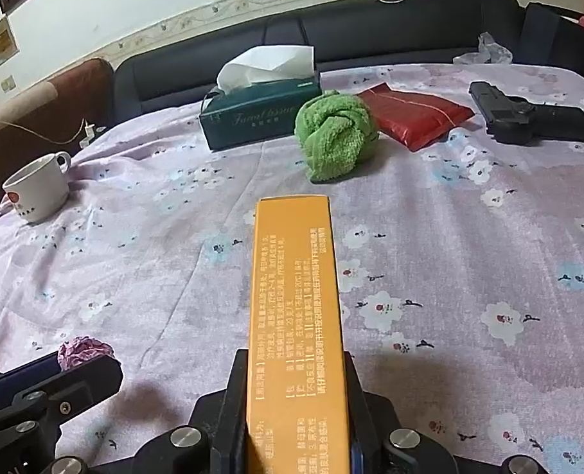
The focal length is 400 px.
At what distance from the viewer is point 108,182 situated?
0.459 m

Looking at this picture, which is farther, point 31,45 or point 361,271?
point 31,45

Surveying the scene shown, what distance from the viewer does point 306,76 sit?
0.428 m

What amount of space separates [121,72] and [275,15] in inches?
31.43

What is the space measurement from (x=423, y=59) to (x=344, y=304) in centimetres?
127.4

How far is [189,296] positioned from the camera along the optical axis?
0.807ft

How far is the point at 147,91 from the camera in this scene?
1.617 meters

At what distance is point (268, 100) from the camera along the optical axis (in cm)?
41.8

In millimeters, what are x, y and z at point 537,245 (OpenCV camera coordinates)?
(149, 3, 206)

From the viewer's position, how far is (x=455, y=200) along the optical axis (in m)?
0.264

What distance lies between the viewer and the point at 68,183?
49.3 centimetres

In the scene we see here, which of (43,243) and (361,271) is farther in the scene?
(43,243)

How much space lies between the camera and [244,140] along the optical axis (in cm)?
44.5

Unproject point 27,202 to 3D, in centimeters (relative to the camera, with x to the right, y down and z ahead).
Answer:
(-33.2, -4.8, 41.7)

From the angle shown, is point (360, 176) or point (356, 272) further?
point (360, 176)

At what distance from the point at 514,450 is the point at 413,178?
0.729ft

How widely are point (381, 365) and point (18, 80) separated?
287.9cm

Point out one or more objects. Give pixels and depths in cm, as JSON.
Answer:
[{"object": "green cloth", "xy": [336, 134], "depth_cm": 31.0}, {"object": "orange box", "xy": [296, 331], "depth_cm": 9.8}]
